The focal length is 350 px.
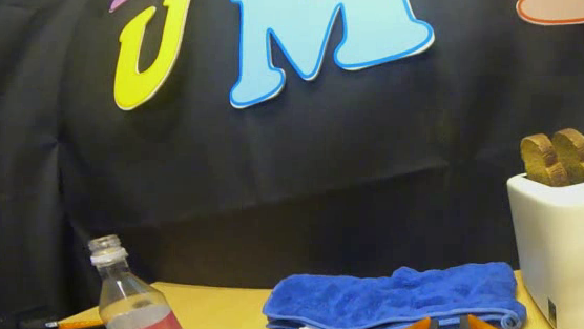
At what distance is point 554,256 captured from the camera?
19.6 centimetres

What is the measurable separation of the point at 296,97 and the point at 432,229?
0.311m

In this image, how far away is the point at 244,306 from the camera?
555mm

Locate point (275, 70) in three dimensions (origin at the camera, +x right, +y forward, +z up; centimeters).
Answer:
(-3.7, 54.2, 17.0)

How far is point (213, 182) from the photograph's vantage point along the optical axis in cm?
62.6

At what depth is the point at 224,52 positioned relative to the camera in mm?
596

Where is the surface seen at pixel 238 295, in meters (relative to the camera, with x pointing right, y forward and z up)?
(-0.126, 0.619, -0.278)

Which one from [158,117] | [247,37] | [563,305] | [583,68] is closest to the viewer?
[563,305]

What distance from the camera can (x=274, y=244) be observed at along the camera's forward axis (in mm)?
581

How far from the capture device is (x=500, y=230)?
1.314ft

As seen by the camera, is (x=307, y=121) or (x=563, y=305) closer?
(x=563, y=305)

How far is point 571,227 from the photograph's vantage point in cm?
17.5

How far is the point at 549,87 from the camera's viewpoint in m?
0.357

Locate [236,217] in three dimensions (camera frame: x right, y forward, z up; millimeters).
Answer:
(-106, 610, -104)

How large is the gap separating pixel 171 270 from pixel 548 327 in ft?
2.436

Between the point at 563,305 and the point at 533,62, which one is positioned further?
the point at 533,62

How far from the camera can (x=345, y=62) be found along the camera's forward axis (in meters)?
0.482

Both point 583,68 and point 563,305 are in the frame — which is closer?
point 563,305

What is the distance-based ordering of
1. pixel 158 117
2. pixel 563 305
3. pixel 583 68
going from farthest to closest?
1. pixel 158 117
2. pixel 583 68
3. pixel 563 305

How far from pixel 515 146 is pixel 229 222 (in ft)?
1.664

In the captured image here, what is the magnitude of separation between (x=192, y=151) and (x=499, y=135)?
0.541 metres

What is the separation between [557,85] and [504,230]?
0.853ft

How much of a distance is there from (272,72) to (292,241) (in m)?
0.315
